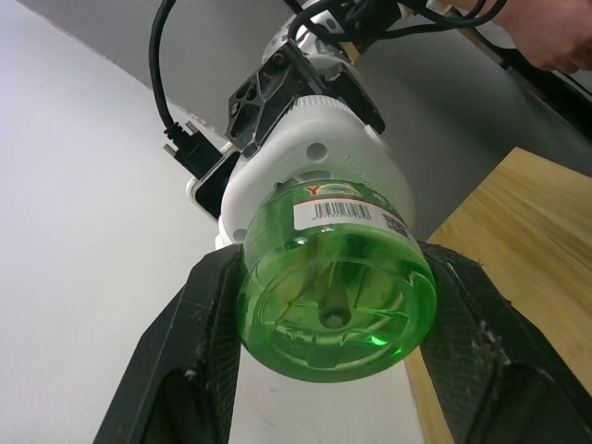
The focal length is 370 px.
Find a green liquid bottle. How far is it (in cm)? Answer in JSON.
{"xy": [336, 304], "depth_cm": 7.6}
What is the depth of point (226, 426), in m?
0.071
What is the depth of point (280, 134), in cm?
10.7
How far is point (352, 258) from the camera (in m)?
0.070
